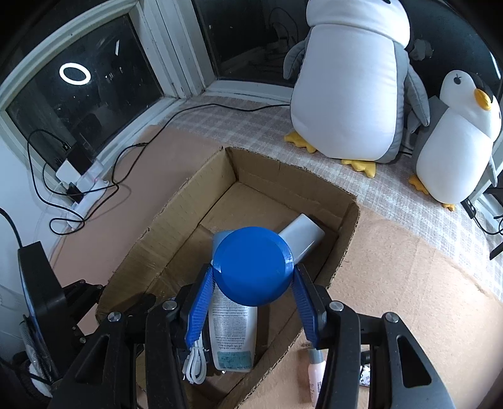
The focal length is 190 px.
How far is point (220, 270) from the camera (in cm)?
11.2
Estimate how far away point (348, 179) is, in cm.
24.7
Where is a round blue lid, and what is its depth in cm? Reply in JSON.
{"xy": [252, 261], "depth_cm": 11.2}
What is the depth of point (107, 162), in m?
0.355
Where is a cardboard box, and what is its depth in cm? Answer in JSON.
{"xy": [241, 188], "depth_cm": 25.6}
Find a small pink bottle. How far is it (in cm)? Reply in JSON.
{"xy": [317, 360], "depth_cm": 14.0}
